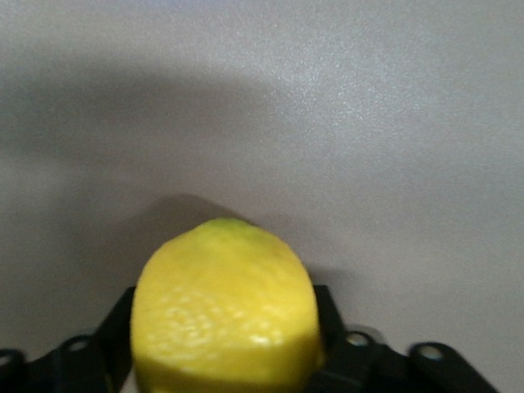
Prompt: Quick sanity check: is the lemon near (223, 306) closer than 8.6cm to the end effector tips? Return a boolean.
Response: True

